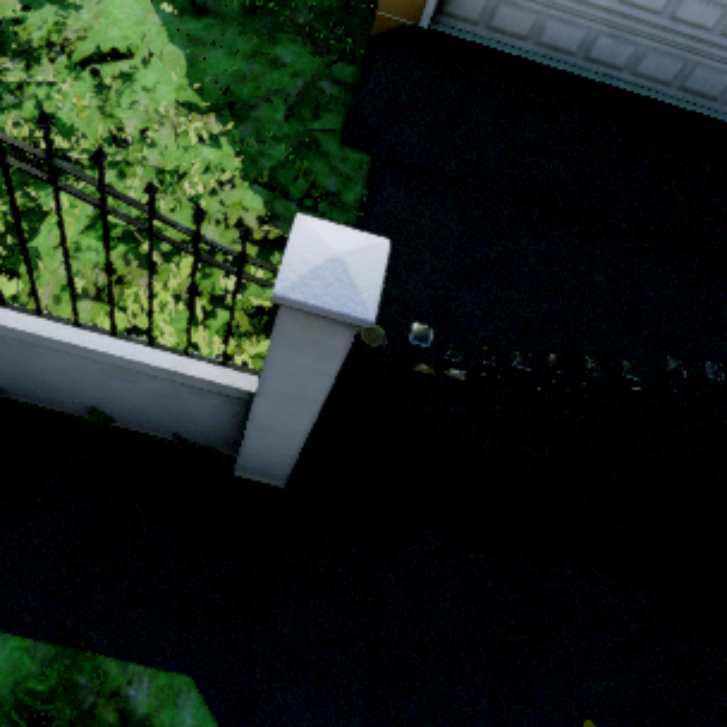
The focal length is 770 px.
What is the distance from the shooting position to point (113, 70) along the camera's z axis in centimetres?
635

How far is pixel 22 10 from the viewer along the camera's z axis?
251 inches

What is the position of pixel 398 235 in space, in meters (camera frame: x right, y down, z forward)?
(0.29, -1.11, 6.28)

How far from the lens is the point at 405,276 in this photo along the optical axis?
614 centimetres

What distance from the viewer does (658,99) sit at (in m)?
7.17

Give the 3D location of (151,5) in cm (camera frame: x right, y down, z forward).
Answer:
(-199, -338, 674)

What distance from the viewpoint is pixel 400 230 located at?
20.7ft

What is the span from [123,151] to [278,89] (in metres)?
1.55

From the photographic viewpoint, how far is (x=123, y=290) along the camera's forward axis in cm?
552

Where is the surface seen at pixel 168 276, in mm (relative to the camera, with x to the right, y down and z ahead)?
(-1460, -697, 5707)

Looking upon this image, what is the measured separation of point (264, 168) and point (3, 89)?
87.2 inches

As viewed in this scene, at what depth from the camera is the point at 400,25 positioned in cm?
691

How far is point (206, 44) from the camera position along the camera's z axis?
6.68 meters

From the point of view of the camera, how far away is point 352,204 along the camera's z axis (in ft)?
20.8

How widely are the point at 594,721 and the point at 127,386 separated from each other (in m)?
3.54
